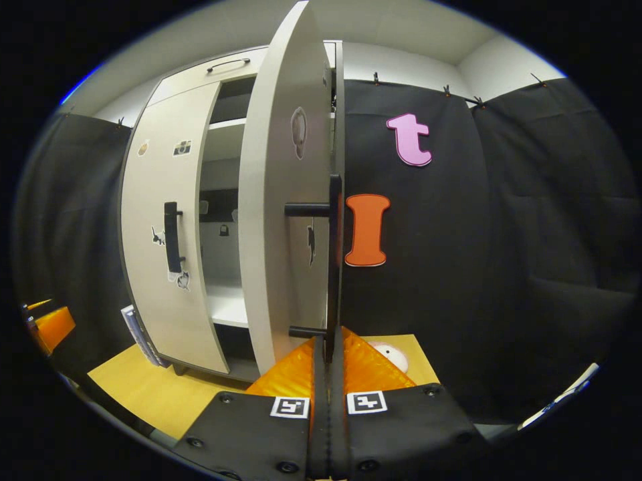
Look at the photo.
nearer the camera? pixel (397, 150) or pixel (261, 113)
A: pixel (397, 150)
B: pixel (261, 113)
B: pixel (261, 113)
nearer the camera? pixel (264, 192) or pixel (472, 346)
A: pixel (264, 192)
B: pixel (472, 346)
A: pixel (264, 192)
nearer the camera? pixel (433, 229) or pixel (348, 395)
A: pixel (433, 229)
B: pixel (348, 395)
B: pixel (348, 395)
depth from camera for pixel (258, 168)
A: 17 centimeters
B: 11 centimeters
B: 11 centimeters
